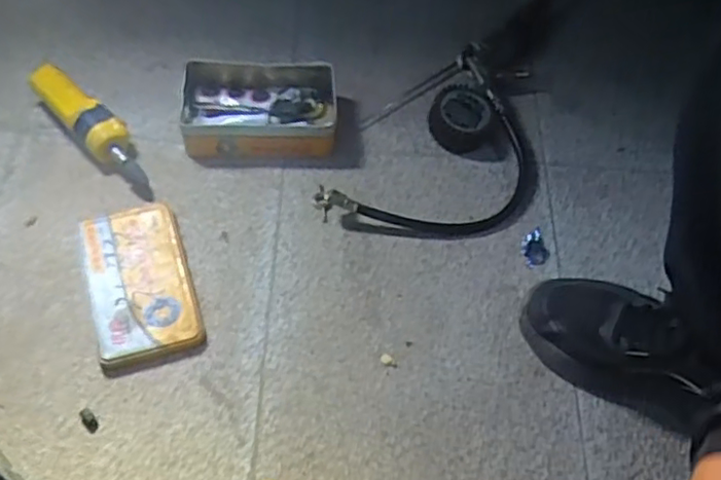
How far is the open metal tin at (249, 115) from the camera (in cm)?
71.9
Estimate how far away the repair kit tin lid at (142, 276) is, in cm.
63.4
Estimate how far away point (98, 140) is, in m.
0.678
